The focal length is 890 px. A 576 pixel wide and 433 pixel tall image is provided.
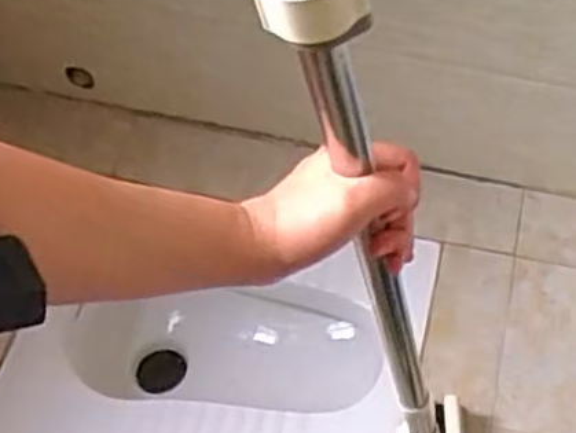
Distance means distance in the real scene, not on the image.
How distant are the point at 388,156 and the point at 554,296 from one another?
0.78 metres

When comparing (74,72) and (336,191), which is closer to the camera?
(336,191)

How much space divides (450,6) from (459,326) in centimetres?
41.3

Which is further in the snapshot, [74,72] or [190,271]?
[74,72]

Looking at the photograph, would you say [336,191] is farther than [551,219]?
No

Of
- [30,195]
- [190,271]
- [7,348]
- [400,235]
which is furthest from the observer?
[7,348]

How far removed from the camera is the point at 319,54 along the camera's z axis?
0.38 m

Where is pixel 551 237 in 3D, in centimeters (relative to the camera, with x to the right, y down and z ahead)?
(37.2, 2.8, 122.6)

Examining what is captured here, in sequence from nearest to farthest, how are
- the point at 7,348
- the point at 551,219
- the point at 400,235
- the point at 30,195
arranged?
the point at 30,195, the point at 400,235, the point at 7,348, the point at 551,219

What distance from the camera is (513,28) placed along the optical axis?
3.484 feet

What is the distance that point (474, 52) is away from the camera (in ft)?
3.60

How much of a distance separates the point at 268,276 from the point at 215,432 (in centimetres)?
68.2

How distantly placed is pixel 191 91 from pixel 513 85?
460 mm

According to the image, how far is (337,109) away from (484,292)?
828mm

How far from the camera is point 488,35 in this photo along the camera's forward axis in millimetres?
1073

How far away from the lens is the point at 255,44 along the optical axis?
1202mm

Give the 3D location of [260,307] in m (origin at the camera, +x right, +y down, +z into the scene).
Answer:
(-0.038, 0.130, 1.289)

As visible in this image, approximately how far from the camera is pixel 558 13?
1.03m

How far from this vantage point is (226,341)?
4.338 ft

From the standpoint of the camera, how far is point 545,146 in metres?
1.19

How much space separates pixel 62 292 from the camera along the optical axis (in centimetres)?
40.9

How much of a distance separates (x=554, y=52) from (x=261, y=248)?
0.75 meters

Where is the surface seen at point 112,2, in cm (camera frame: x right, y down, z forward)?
(-22.3, -27.6, 122.0)
